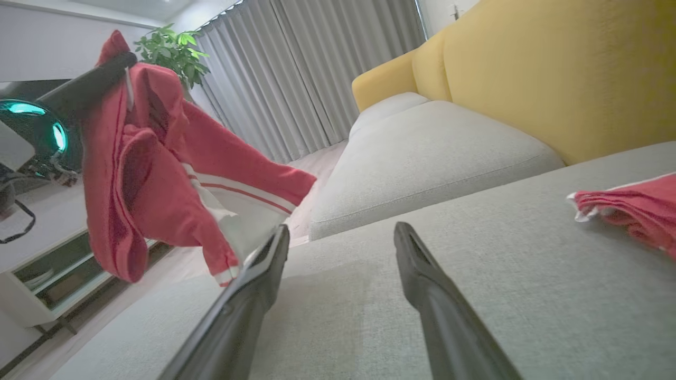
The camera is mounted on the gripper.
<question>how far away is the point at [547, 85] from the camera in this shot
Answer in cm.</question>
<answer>Approximately 49.8 centimetres.</answer>
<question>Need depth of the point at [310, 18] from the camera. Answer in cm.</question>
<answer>Approximately 302.7 centimetres.</answer>
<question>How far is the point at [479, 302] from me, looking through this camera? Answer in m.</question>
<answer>Approximately 0.204 metres.</answer>
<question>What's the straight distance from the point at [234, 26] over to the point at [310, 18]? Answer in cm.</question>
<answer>Approximately 97.2 centimetres.</answer>
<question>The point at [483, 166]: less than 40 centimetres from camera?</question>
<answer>Nope.</answer>
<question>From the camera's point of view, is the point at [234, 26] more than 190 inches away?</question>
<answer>Nope.</answer>
